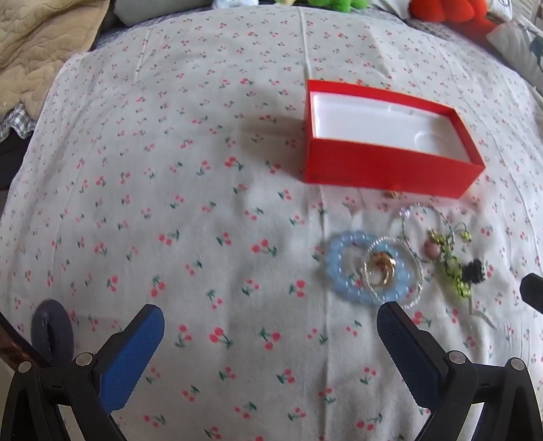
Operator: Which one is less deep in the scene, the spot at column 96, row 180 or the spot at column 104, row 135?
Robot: the spot at column 96, row 180
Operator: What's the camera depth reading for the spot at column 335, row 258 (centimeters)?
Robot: approximately 19.6 cm
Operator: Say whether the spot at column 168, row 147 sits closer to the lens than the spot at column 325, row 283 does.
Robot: no
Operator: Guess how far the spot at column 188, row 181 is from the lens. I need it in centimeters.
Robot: approximately 22.5 cm
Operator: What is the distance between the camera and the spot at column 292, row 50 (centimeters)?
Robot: approximately 33.7 cm
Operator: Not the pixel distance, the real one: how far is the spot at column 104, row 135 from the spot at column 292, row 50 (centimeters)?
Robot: approximately 32.2 cm
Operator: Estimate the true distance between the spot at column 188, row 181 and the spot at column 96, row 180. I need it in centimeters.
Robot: approximately 12.9 cm
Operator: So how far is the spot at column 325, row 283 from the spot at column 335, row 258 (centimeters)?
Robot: approximately 2.2 cm
